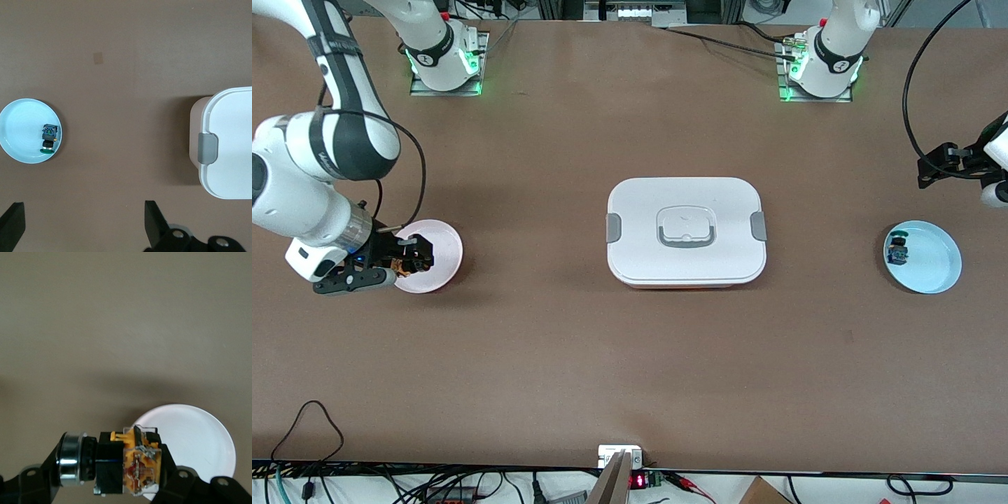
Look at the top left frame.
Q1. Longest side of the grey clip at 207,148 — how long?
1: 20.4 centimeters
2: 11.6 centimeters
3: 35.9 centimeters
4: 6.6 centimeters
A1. 4

